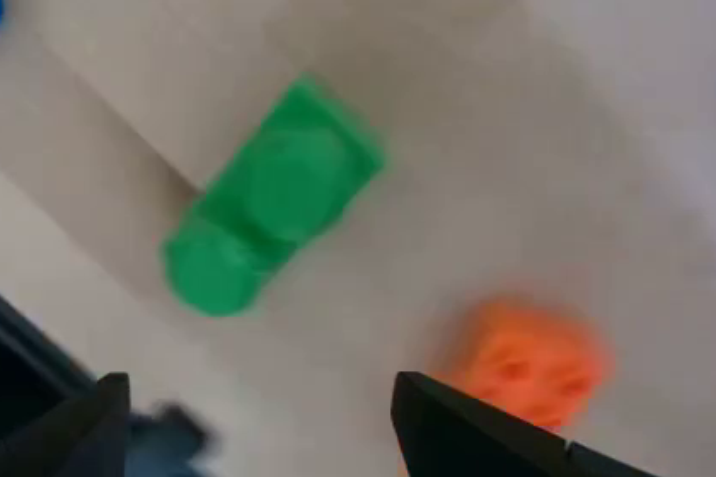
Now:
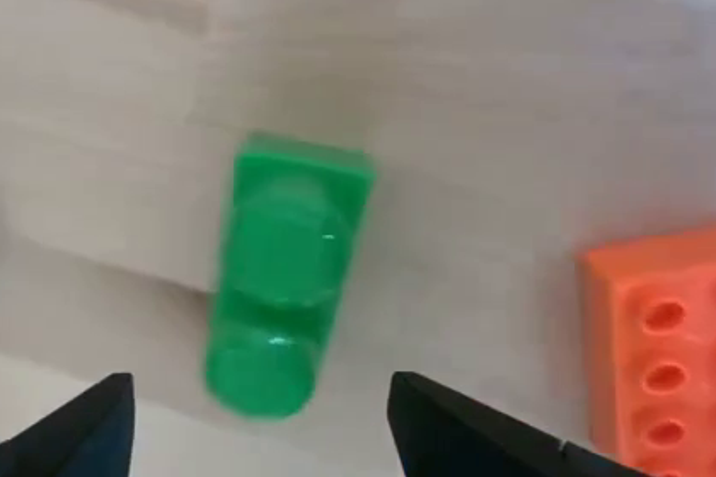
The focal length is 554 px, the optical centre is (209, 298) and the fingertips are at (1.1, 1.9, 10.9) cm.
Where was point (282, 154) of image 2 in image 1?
[327, 104]
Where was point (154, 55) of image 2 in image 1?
out of view
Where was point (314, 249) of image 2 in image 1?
[317, 201]
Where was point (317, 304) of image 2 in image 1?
[294, 242]
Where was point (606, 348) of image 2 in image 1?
[462, 376]
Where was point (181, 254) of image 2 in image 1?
[190, 143]
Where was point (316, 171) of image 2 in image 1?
[345, 136]
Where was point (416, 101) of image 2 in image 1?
[442, 121]
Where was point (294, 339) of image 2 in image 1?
[261, 260]
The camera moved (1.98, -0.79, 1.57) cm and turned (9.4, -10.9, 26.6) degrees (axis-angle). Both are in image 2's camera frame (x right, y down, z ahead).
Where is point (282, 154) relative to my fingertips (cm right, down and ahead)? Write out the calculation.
Match in image 1: (327, 104)
Lens distortion: small
Without the rotation = (327, 104) rotated by (-9.4, 10.9, -26.6) degrees = (350, 137)
Disparity in x = 350 − 282 = 68 px
Pixels from centre = 350 − 209 = 141 px
Depth = (focal length × move right − pixels from centre × move ahead) ÷ disparity = (554 × 1.98 − 141 × 1.57) ÷ 68 = (1096.92 − 221.37) ÷ 68 = 875.55 ÷ 68 = 12.9 cm
Right of the camera = (x − centre x) × depth ÷ focal length = (282 − 209) × 12.9 ÷ 554 = 1.7 cm
Down from the camera = (y − centre y) × depth ÷ focal length = (154 − 298) × 12.9 ÷ 554 = -3.4 cm
From the fingertips = (right, down, depth) − fingertips = (1.7, -3.4, 12.9) − (1.1, 1.9, 10.9) = (0.6, -5.3, 2.0) cm
If I closed now, would that point be between the fingertips? no
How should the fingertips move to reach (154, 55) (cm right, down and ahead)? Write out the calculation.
Match in image 1: out of view, so can't triangulate
Depth ≈ 14.1 cm
Right of the camera = (x − centre x) × depth ÷ focal length = (154 − 209) × 14.1 ÷ 554 = -1.4 cm
Down from the camera = (y − centre y) × depth ÷ focal length = (55 − 298) × 14.1 ÷ 554 = -6.2 cm
From the fingertips = (right, down, depth) − fingertips = (-1.4, -6.2, 14.1) − (1.1, 1.9, 10.9) = (-2.5, -8.1, 3.2) cm
If I closed now, would that point be between the fingertips? no
